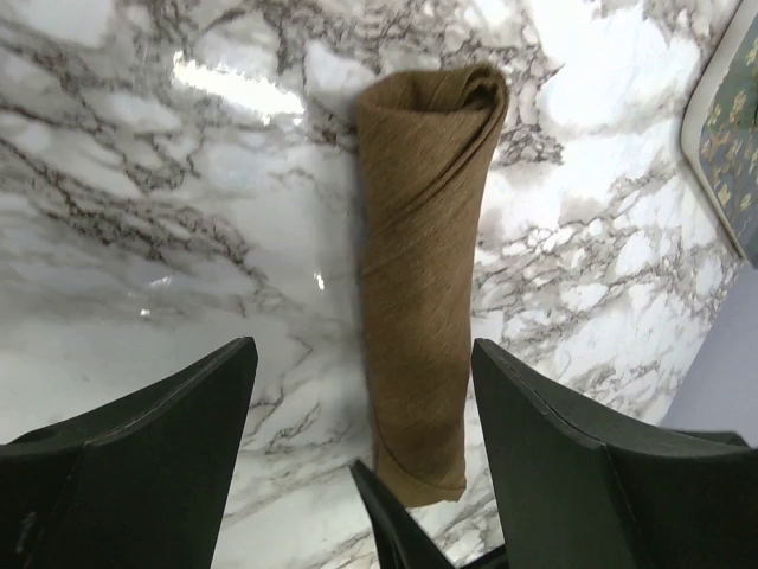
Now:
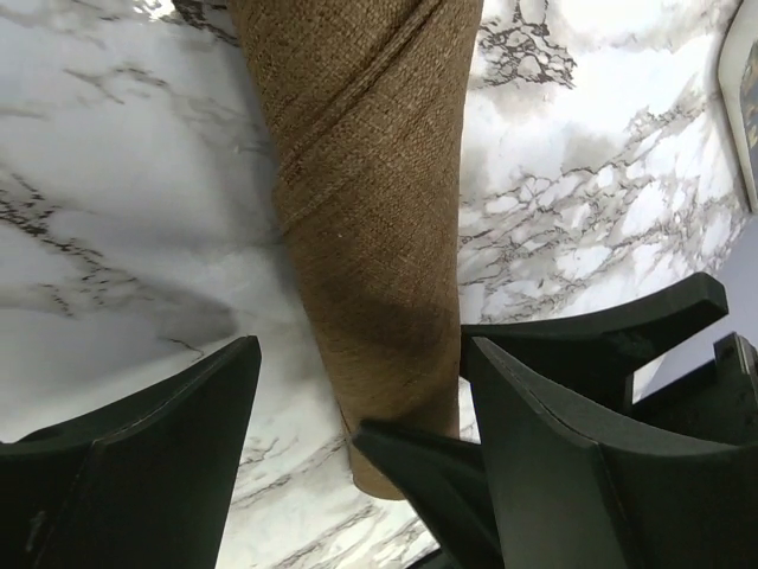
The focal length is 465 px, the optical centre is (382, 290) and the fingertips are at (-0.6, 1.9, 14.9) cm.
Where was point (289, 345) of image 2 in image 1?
[361, 350]
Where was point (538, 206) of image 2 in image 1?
[542, 250]
